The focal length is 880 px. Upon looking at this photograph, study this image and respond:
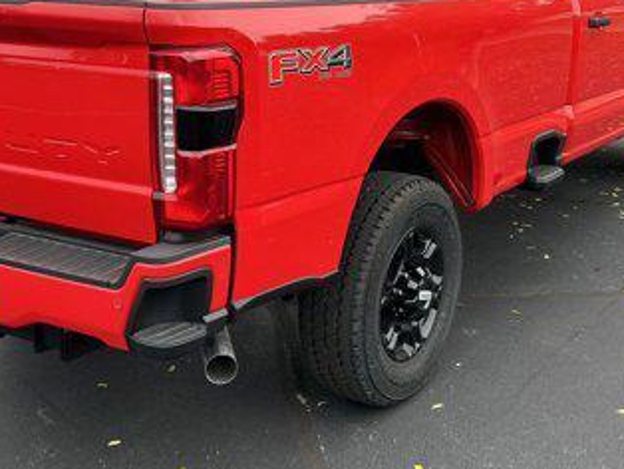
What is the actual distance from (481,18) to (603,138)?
6.14ft

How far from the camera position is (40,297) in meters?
2.33

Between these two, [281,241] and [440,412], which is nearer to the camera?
[281,241]

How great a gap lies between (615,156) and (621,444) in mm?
4956

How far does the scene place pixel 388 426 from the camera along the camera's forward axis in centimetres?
324

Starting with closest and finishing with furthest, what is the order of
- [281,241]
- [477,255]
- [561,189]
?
[281,241]
[477,255]
[561,189]

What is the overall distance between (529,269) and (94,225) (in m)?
3.05

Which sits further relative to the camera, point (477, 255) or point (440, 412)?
point (477, 255)

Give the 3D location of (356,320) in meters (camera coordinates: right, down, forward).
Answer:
(0.15, 0.28, 2.95)

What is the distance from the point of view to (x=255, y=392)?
3.48m

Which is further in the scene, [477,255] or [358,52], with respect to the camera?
[477,255]

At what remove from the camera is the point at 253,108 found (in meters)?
2.28

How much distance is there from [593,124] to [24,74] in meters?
3.16

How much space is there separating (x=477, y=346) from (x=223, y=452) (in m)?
1.35

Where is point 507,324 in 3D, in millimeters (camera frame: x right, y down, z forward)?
(908, 415, 4129)

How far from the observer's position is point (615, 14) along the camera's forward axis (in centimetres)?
458

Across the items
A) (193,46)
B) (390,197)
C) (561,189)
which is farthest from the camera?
(561,189)

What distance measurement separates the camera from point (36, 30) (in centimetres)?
230

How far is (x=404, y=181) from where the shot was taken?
309cm

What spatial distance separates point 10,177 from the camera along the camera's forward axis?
8.15 ft

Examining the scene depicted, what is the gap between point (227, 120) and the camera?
7.26ft

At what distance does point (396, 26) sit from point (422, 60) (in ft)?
0.68

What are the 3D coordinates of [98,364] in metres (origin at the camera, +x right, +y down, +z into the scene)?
(-0.89, 0.54, 3.70)
